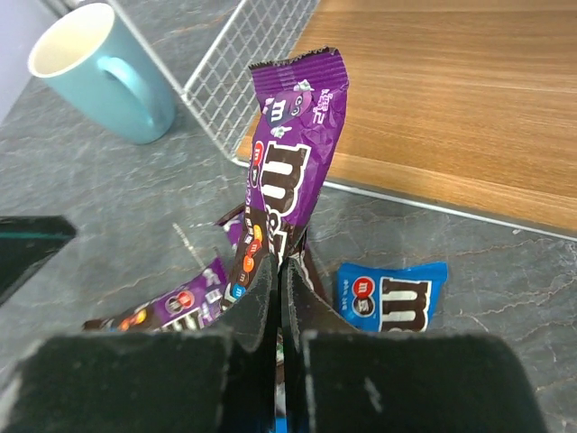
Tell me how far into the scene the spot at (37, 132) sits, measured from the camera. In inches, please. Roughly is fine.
Approximately 17 in.

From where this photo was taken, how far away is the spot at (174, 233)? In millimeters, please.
The depth is 293 mm.

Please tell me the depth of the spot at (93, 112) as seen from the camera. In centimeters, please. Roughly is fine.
It's 30 cm away.

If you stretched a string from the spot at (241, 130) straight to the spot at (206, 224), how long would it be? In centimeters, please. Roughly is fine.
I'd say 9 cm.

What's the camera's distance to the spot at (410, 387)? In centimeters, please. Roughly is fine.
Estimated at 3 cm.

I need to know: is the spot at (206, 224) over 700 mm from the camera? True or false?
False

